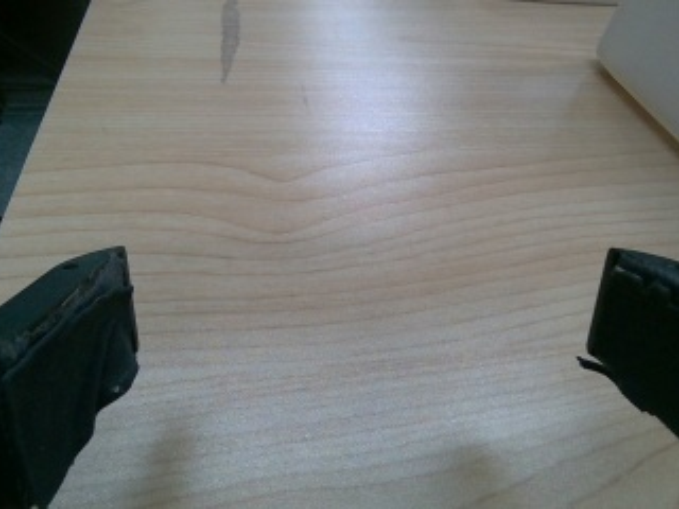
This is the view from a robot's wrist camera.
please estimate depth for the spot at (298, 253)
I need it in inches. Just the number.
5.7
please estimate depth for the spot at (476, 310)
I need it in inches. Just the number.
5.5
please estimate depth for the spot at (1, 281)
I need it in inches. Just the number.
5.0
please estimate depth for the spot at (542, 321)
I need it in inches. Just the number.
5.5
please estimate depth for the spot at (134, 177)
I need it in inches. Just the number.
6.2
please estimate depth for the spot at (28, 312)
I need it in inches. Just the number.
2.4
